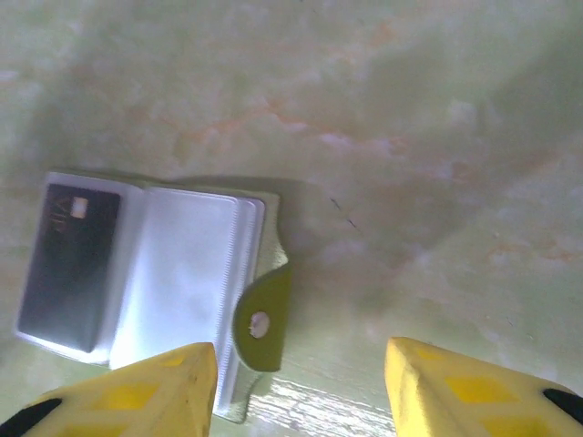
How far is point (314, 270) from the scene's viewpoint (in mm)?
172

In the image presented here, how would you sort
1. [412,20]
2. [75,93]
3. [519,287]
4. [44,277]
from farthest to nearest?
[75,93], [44,277], [412,20], [519,287]

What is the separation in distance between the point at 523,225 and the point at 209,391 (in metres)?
0.14

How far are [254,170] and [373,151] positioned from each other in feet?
0.20

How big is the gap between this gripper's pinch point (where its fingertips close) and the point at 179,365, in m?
0.03

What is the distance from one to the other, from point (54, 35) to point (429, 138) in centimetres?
24.5

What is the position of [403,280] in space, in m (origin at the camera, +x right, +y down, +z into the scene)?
(0.050, 0.028, 0.161)

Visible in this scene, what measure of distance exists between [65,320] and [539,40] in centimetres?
27.2

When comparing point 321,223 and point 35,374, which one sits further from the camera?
point 35,374

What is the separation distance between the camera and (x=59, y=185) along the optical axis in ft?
0.66

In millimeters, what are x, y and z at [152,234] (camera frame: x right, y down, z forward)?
(-72, 8, 180)

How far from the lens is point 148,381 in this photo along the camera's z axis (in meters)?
0.07

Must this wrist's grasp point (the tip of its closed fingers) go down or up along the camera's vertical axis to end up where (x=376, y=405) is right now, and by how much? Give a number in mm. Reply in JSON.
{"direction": "down", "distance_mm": 48}

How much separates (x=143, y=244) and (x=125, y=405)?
0.394 ft

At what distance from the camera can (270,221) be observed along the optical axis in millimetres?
163

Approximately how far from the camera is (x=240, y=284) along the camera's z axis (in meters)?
0.16

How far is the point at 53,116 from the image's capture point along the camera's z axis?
22.4cm

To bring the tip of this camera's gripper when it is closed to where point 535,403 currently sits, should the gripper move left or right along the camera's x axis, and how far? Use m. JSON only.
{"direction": "right", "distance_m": 0.040}

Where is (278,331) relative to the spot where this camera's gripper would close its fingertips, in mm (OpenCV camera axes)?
(-8, 12, 59)

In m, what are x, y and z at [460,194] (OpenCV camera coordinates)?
(0.075, -0.011, 0.159)

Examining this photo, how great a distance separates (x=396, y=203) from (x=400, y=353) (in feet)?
0.31

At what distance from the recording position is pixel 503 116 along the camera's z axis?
0.516ft

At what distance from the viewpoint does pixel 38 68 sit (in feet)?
0.76

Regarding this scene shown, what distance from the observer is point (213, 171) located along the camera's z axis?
191 millimetres

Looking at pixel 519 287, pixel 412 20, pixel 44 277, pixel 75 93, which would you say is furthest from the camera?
pixel 75 93

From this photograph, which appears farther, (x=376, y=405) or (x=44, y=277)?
(x=44, y=277)
